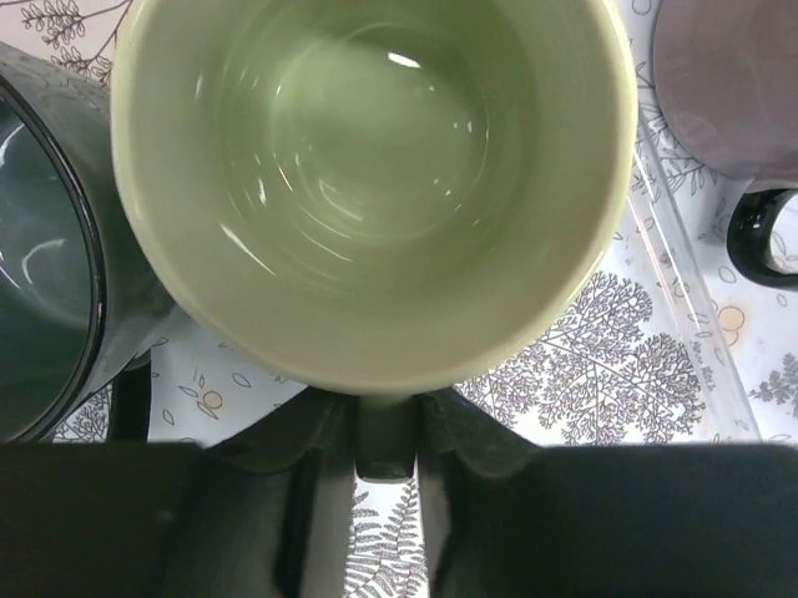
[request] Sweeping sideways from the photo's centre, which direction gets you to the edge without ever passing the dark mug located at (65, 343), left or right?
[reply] Right.
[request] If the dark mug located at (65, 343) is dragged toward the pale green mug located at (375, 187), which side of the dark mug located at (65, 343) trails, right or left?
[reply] Left.
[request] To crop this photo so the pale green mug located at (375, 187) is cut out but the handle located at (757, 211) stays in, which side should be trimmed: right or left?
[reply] Left.
